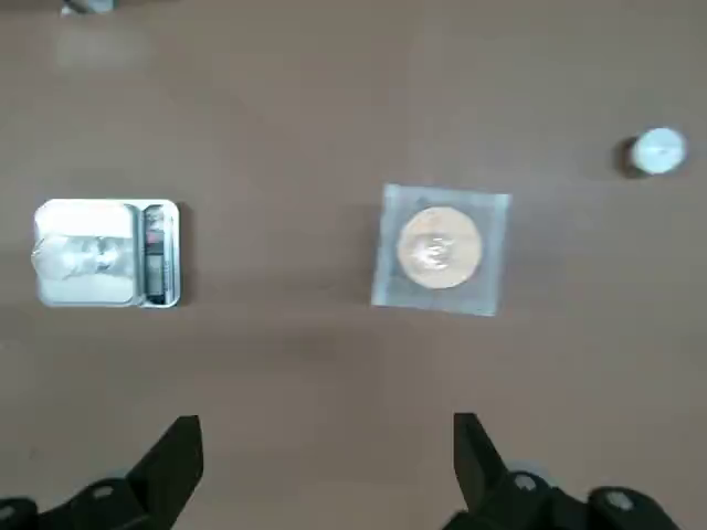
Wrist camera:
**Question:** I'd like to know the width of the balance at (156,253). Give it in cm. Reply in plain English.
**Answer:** Best guess: 14.7 cm.

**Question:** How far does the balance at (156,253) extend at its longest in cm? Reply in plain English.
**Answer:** Around 21.2 cm long.

